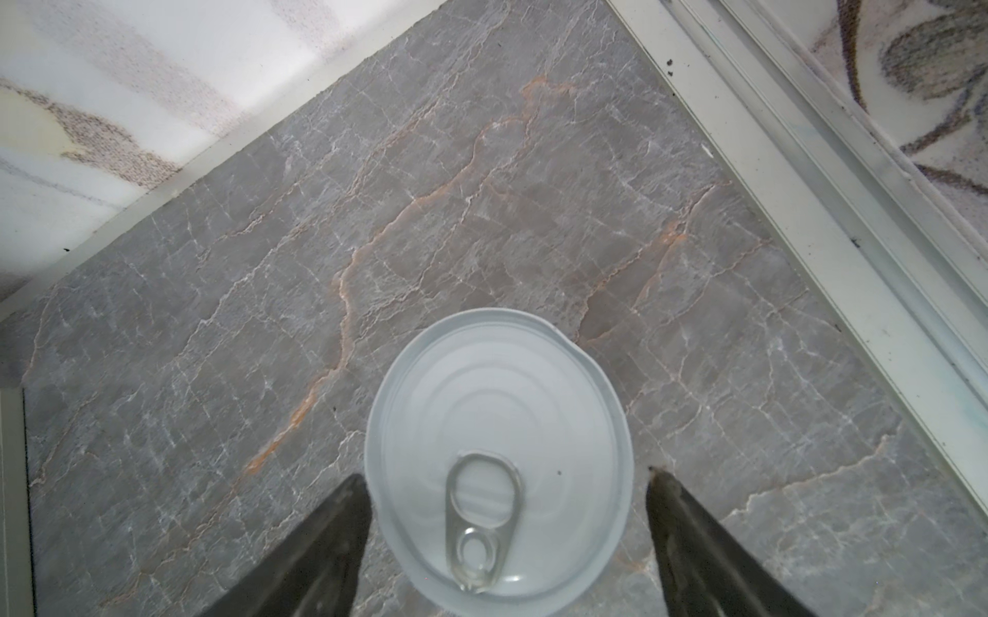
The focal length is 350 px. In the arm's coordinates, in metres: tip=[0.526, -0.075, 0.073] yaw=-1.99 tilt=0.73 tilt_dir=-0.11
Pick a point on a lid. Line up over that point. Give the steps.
Lid: at (497, 406)
Spot straight below the gripper: (504, 493)
Gap right in the image ≈ -0.002 m
Gap up in the image ≈ 0.021 m
Image right, in the arm's axes = (cos(yaw), sin(yaw)) = (cos(-1.99), sin(-1.99)) = (-0.407, -0.913)
Image up, in the arm's axes = (-sin(yaw), cos(yaw)) = (0.913, -0.407)
Move = gap right · image right + gap up · image up = -0.002 · (-0.407, -0.913) + 0.021 · (0.913, -0.407) = (0.020, -0.007) m
Goal = tip + move = (0.526, -0.075) + (0.020, -0.007) = (0.546, -0.082) m
Distance to move = √(0.020² + (-0.007)²) = 0.021 m
Lined up to begin with (within 0.02 m)? 0.021 ≥ 0.02, so no
